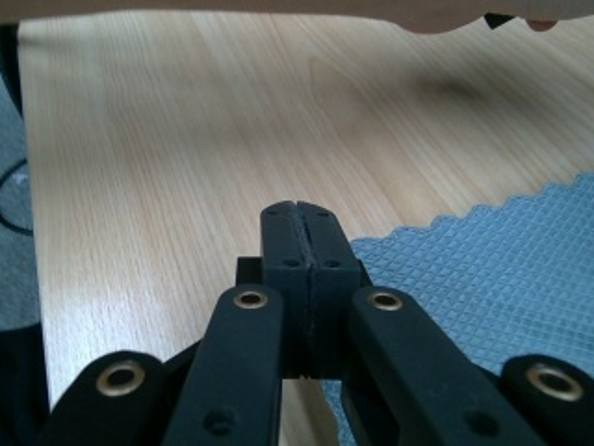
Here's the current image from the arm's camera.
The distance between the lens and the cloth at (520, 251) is 6 in.
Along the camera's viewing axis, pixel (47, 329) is 5 in out.
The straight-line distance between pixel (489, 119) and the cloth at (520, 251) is 3 in.
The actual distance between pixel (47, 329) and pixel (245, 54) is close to 6 in.
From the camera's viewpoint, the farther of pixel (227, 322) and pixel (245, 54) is pixel (245, 54).
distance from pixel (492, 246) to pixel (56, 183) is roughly 7 in
